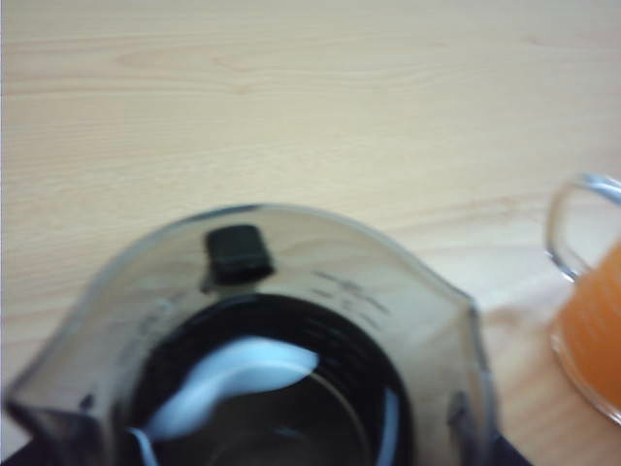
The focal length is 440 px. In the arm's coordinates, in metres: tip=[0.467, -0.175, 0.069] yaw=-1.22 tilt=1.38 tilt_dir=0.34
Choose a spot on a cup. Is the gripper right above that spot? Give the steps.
Cup: at (585, 332)
Where the gripper would land: below the picture
Offset right in the picture ≈ 0.088 m
Offset up in the picture ≈ 0.034 m
Picture right, in the arm's axes = (cos(yaw), sin(yaw)) = (cos(-1.22), sin(-1.22)) = (0.344, -0.939)
Picture up, in the arm's axes = (-sin(yaw), cos(yaw)) = (0.939, 0.344)
Move = offset right × picture right + offset up × picture up = 0.088 × (0.344, -0.939) + 0.034 × (0.939, 0.344) = (0.062, -0.071) m
Goal = tip + move = (0.467, -0.175) + (0.062, -0.071) = (0.529, -0.246) m
Length of the move = √(0.062² + (-0.071)²) = 0.094 m
Lined up (within 0.02 m)? 0.094 ≥ 0.02, so no
